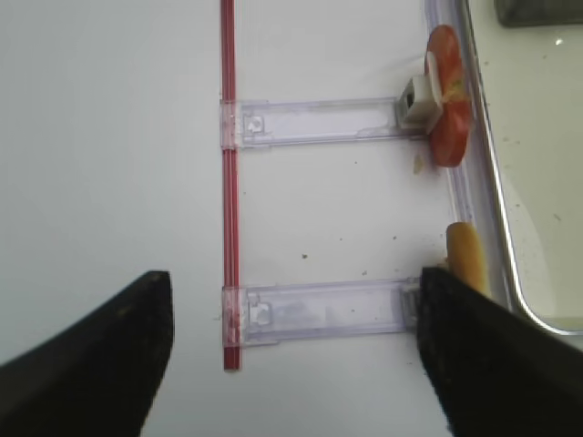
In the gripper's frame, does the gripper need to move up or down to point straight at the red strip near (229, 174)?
down

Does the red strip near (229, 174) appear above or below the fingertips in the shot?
above

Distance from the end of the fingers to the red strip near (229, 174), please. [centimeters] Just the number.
21.8

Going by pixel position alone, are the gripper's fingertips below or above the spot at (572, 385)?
above

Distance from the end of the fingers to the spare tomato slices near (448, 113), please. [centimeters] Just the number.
20.2

